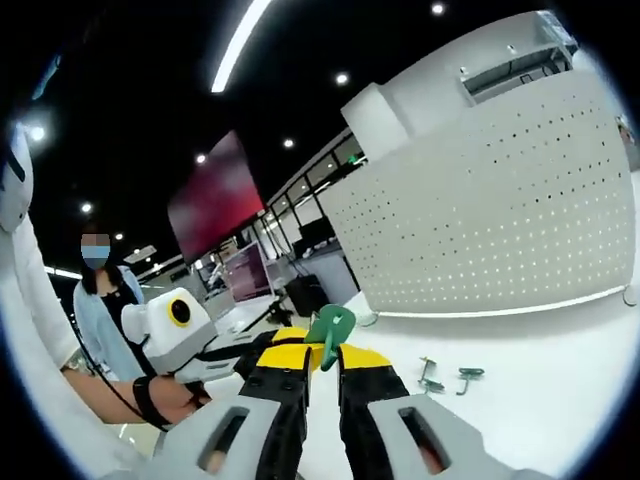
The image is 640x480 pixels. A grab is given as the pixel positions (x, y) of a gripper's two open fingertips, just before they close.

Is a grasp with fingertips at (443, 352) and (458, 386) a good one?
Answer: No

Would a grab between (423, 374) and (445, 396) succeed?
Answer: No

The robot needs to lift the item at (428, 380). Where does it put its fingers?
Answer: [[426, 389], [441, 360]]

